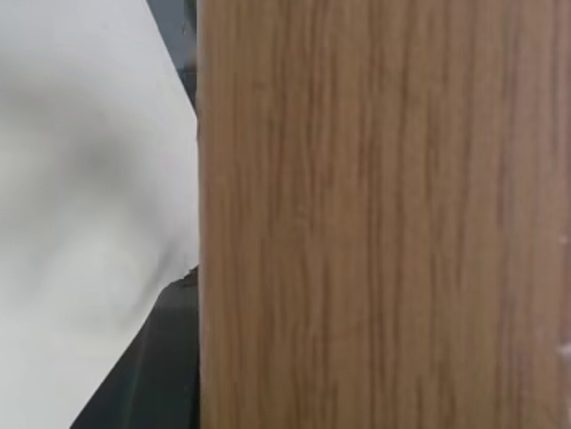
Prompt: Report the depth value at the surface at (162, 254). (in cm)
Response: 44.4

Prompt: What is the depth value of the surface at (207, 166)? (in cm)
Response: 6.1

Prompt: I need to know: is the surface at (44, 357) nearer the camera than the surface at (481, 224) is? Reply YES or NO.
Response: NO

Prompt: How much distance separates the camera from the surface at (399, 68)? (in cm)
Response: 5.9

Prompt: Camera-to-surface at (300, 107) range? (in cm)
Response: 5.9

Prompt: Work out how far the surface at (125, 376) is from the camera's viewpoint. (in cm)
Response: 7.0

